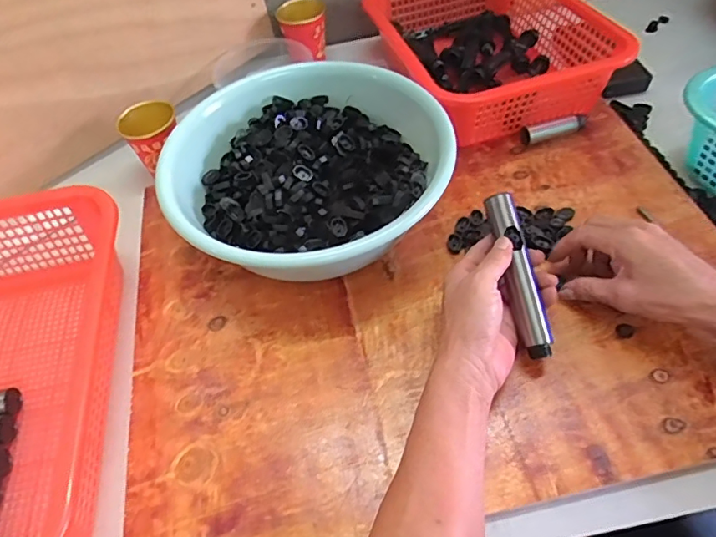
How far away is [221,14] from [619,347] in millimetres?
655

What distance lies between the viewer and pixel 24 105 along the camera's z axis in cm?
60.5

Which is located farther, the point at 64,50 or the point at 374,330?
the point at 64,50

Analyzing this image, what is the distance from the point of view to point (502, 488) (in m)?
0.408

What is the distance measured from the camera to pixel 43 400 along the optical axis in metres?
0.490

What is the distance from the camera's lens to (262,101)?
0.621m

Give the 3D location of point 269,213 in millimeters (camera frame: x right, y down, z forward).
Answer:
(-90, -56, 512)

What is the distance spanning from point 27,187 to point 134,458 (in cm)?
43.5

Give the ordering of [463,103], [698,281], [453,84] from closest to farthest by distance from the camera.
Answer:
[698,281] < [463,103] < [453,84]

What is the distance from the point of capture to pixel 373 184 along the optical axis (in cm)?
53.7

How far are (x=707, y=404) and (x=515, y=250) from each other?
19.9 cm

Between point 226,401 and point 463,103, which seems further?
point 463,103

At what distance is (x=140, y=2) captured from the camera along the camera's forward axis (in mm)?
635

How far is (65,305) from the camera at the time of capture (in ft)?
1.829

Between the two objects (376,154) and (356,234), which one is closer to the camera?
(356,234)

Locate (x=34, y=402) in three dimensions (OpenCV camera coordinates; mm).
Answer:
(-317, 131, 490)

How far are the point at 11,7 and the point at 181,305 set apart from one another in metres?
0.380

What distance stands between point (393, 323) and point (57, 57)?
1.683ft

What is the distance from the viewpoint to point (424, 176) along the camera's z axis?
1.774ft

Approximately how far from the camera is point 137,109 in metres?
0.619

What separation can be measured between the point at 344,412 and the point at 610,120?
0.493 m

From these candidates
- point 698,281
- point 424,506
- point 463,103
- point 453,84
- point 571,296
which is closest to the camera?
point 424,506

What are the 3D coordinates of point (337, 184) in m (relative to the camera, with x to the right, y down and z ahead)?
(-0.024, -0.094, 0.571)
